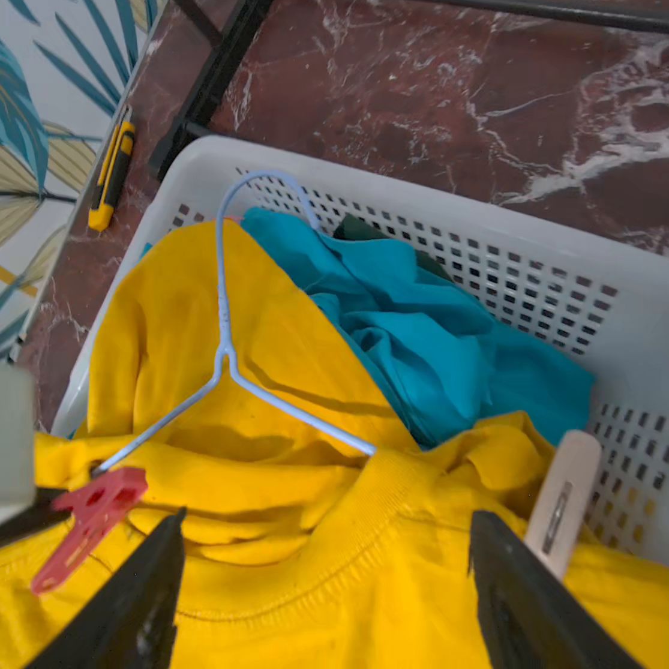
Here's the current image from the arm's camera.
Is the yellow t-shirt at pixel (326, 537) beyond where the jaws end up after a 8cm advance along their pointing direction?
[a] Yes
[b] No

b

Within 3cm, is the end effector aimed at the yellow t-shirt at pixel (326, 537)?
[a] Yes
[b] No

b

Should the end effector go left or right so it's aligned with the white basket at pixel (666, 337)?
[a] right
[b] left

a

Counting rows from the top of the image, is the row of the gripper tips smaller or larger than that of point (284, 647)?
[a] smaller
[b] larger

a

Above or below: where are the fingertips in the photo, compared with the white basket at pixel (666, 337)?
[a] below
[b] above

a

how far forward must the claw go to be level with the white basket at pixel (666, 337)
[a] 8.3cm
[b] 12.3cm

a

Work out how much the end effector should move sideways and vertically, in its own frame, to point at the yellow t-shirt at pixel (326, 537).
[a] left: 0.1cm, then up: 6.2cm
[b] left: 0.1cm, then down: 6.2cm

b

